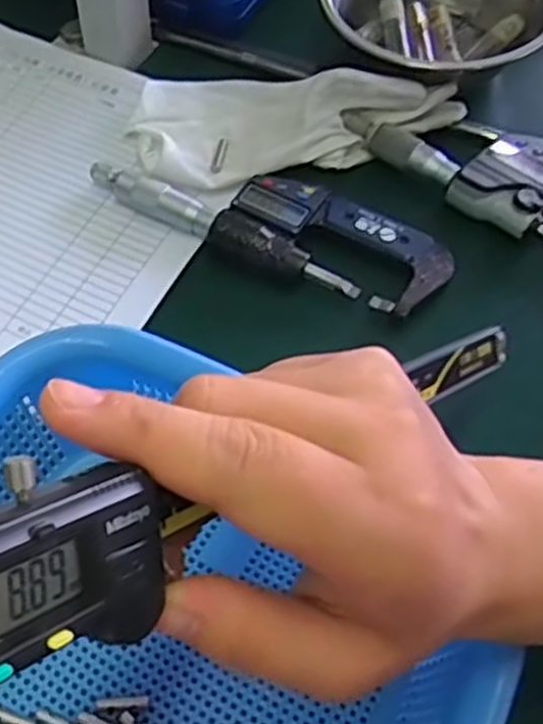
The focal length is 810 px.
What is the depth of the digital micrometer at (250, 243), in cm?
41.9
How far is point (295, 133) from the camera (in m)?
0.420
